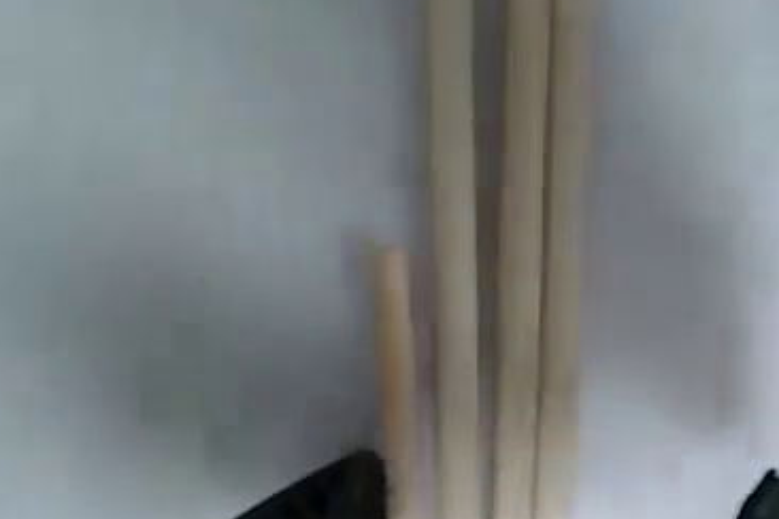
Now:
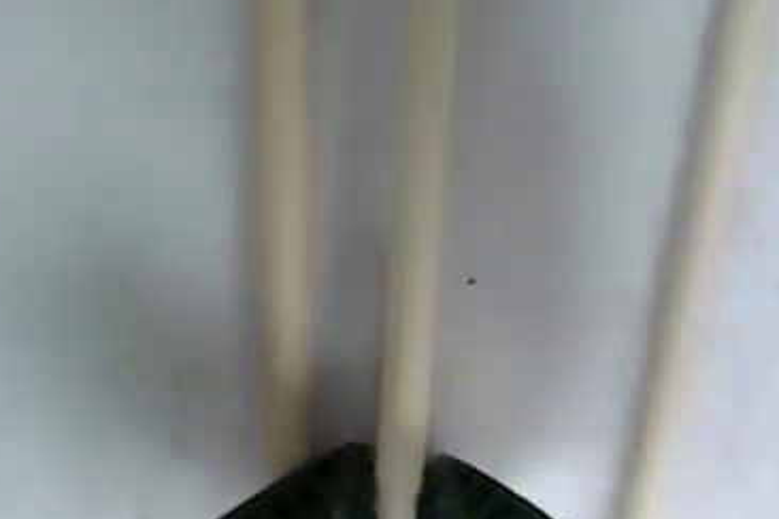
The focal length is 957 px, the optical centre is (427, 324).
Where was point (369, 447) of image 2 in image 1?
[381, 456]
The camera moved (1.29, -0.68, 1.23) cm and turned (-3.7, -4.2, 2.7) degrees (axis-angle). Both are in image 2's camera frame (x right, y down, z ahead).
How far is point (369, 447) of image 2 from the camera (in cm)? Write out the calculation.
In image 1: (381, 456)
Lens distortion: small
Without the rotation = (381, 456) rotated by (3.7, 4.2, -2.7) degrees = (456, 394)
Shift in x = 456 - 369 = 87 px
Pixels from centre = 456 - 427 = 29 px
Depth = (focal length * move right - pixels from centre * move ahead) / shift = (957 * 1.29 - 29 * 1.23) / 87 = (1234.53 - 35.67) / 87 = 1198.86 / 87 = 13.8 cm
